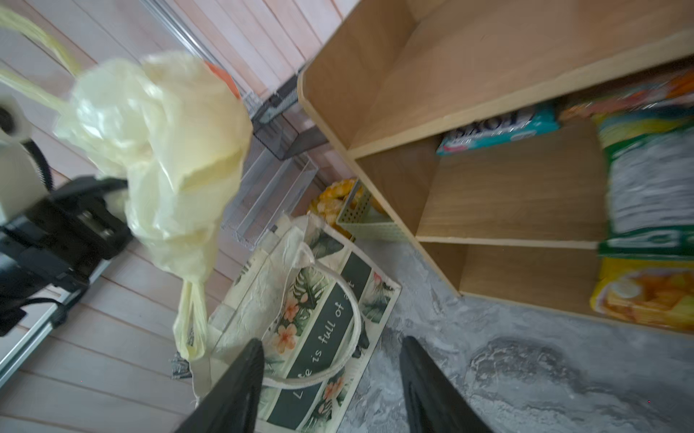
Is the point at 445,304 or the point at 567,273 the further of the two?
the point at 445,304

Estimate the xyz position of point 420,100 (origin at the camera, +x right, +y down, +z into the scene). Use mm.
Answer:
(78, -90, 207)

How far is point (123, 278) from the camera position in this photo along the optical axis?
0.605m

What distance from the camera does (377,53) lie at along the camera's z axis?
298mm

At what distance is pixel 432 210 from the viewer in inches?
12.94

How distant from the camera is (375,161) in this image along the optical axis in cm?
28.1

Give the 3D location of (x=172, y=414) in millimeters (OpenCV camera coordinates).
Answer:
(-432, 519, 661)

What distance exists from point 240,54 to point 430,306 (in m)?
0.750

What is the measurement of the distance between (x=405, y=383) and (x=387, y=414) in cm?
37.9

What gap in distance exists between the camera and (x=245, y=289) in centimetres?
45.6

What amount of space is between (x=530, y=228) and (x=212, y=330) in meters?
0.473

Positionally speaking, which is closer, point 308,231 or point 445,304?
point 308,231

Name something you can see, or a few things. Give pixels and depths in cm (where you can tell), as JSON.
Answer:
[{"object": "bag", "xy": [157, 131]}, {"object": "tote", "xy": [312, 300], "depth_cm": 40.0}]

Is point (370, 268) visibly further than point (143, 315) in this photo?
No

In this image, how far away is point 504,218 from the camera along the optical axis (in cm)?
25.7

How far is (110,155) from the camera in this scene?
152mm

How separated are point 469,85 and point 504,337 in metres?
0.334

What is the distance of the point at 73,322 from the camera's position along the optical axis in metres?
0.552
